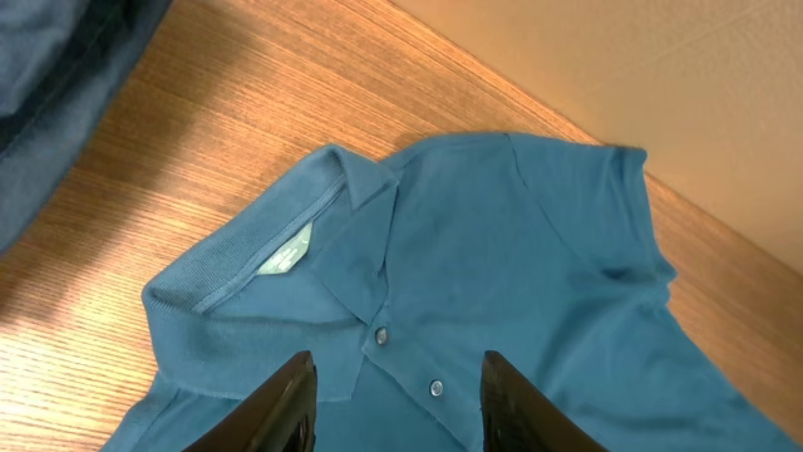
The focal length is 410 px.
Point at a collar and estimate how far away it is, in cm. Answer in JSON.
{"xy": [218, 353], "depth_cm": 24.6}
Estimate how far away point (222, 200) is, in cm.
27.3
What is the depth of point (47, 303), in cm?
22.1
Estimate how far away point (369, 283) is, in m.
0.301
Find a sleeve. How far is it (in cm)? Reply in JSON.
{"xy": [584, 177], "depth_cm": 43.1}
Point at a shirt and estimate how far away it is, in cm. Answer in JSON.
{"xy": [483, 251], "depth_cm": 35.5}
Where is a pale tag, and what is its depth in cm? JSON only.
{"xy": [291, 251], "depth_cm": 28.1}
